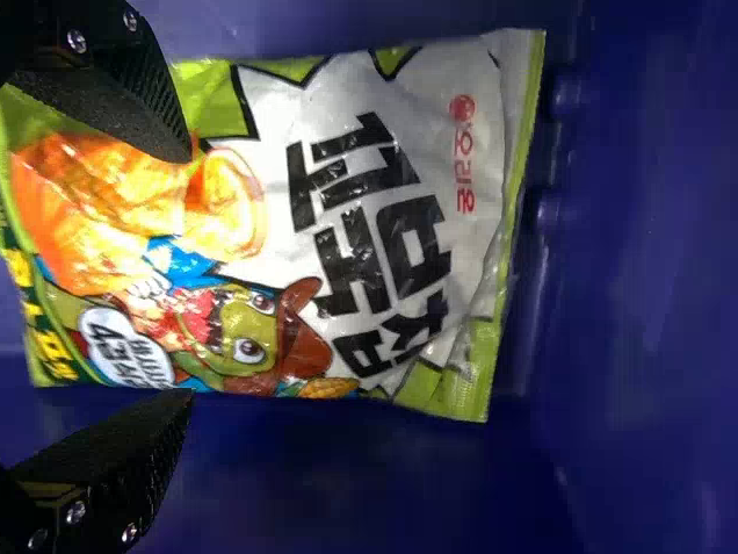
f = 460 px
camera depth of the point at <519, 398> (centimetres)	23.1
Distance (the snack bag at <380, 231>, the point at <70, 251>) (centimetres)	12.3
